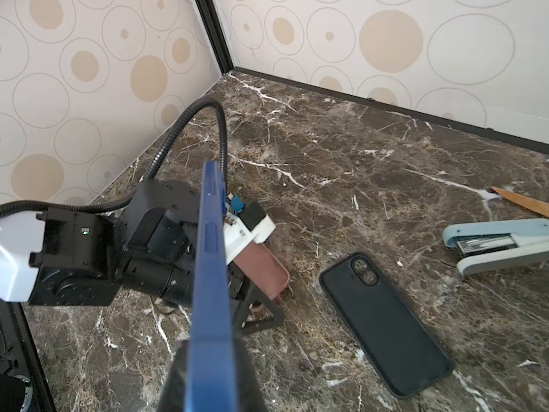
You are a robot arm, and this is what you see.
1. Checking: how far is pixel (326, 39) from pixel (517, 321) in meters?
Close to 0.496 m.
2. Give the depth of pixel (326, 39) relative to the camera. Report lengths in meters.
Depth: 0.609 m.
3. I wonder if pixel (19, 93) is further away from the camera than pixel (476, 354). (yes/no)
yes
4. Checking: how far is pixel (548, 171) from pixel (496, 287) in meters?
The distance is about 0.179 m.
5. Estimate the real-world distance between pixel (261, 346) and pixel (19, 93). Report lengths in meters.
Estimated: 0.603 m.
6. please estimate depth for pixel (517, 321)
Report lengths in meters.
Around 0.393 m.
